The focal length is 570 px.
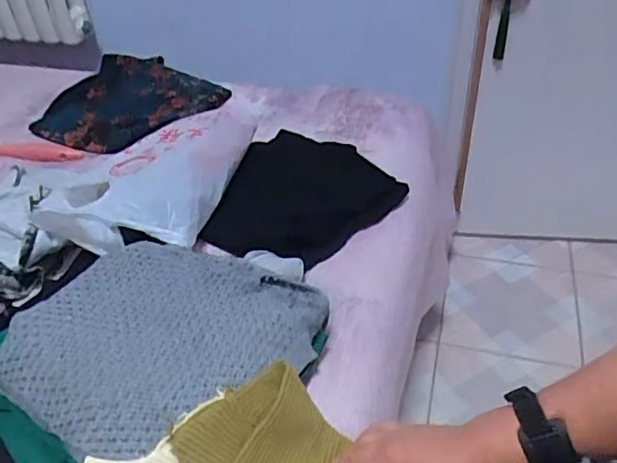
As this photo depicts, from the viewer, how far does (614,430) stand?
0.41 meters

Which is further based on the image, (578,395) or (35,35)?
(35,35)

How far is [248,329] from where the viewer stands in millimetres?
599

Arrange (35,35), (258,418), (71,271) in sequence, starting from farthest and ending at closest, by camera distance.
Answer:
(35,35), (71,271), (258,418)

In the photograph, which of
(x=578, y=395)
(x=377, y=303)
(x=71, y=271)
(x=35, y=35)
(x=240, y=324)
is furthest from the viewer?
(x=35, y=35)

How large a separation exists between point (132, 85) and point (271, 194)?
581mm

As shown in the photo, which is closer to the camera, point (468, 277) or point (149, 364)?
point (149, 364)

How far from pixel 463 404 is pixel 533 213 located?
24.21 inches

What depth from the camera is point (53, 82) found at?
1319mm

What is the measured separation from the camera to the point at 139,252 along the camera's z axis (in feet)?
2.20

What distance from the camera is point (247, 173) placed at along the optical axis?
84.2 centimetres

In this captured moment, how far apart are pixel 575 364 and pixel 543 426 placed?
2.777 feet

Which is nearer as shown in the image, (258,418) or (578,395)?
(578,395)

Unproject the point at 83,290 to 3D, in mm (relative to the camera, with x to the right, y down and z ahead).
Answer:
(-242, 64, 618)

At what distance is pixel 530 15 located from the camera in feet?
3.84

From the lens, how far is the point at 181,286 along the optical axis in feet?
2.08

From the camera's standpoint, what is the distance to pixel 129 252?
0.67 metres

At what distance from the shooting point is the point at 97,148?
1094 mm

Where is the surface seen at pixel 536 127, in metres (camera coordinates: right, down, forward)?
(0.558, -0.254, 1.376)

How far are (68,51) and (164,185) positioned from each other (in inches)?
45.91

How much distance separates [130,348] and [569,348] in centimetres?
97.6

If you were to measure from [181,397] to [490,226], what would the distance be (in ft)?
3.61

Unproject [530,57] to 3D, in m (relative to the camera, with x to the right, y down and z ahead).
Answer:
(0.494, -0.386, 1.246)
